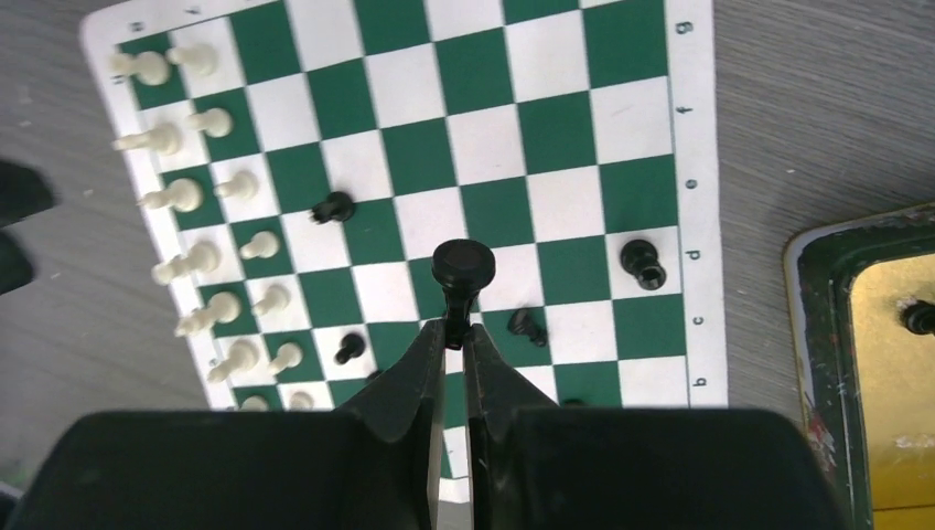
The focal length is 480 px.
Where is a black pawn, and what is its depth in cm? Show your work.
Position in the image: (520, 326)
Endpoints: (512, 314), (544, 346)
Apparent span = sqrt((544 - 512)^2 + (346 - 314)^2) = 45 px
Physical span: about 2.6 cm
Distance = focal length * physical span / apparent span = 480 * 2.6 / 45 = 27.7 cm
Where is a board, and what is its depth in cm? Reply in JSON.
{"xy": [504, 118], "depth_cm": 24.6}
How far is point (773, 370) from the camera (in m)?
0.259
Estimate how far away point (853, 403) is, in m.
0.204
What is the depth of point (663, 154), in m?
0.238
